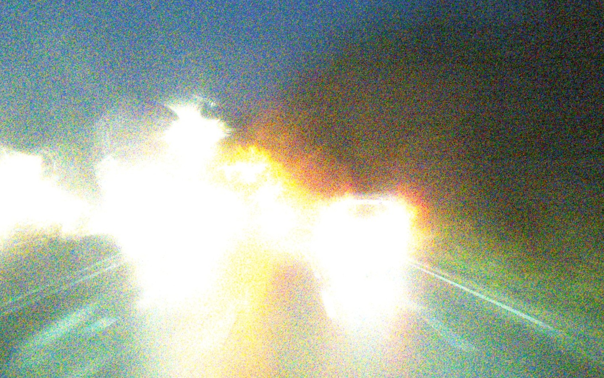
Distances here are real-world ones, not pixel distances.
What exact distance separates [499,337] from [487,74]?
28173 mm

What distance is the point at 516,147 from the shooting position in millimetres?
33313

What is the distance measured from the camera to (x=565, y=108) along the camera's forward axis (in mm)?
19489

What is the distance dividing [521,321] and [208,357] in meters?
4.88

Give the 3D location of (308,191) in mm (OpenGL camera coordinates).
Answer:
(161, -60, -16284)

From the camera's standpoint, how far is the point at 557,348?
27.0 feet

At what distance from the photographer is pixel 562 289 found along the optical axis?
13.8 metres

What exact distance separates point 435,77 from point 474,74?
168 inches

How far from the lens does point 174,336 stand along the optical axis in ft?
27.8

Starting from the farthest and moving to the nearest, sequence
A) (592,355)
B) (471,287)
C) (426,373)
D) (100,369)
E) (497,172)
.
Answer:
(497,172)
(471,287)
(592,355)
(100,369)
(426,373)

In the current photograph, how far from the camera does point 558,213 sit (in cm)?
2302

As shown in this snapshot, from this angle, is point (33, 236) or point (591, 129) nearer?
point (591, 129)

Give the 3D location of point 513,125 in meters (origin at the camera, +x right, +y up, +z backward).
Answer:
(10.31, 2.92, -33.59)

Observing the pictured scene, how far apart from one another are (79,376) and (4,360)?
1171mm

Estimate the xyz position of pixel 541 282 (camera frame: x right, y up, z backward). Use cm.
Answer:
(524, -194, -1495)

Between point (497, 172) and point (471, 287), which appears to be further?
point (497, 172)

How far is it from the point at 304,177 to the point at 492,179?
63.4 feet

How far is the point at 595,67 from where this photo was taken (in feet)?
65.2

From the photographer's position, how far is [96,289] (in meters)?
13.7

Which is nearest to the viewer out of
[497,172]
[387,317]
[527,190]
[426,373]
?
[426,373]

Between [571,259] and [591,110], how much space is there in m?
5.88

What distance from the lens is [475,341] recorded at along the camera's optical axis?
831cm
